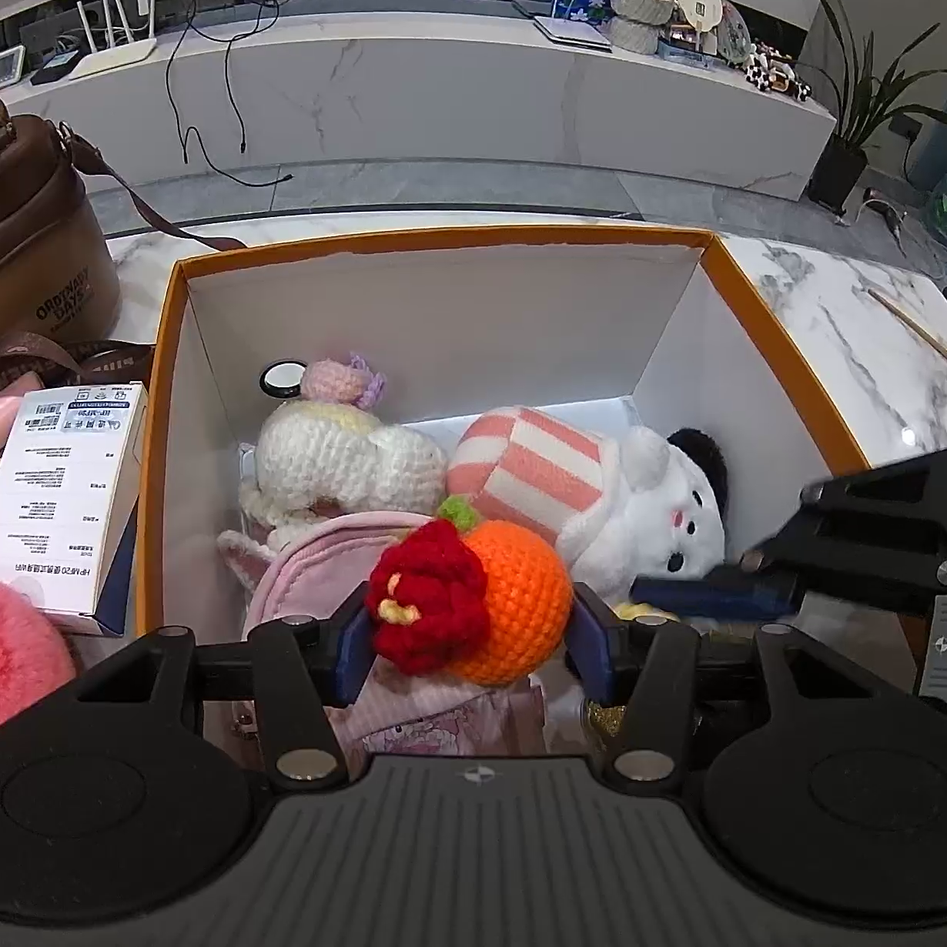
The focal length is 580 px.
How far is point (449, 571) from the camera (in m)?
0.128
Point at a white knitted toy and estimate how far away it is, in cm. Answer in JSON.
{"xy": [326, 462], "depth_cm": 18.0}
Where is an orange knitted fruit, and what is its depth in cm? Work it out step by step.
Position in the image: (527, 580)
Endpoints: (503, 684), (522, 527)
Size in pixels = sqrt((522 - 503)^2 + (684 - 527)^2) = 158 px
True size ≈ 3.9 cm
Distance = focal length * true size / size in pixels = 580 * 3.9 / 158 = 14.3 cm
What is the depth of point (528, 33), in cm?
101.7
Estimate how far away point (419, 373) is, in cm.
24.9
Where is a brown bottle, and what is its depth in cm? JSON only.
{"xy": [14, 246], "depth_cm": 20.1}
